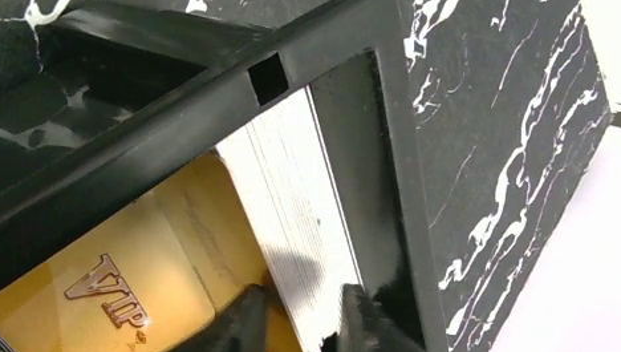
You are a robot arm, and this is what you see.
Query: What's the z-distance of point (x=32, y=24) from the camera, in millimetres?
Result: 145 mm
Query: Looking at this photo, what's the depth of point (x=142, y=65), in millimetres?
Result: 121 mm
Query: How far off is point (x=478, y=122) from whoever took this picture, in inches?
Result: 11.8 in
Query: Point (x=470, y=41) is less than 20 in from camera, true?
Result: yes
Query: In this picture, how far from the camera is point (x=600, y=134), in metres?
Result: 0.422 m
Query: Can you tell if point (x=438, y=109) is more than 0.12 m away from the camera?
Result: yes
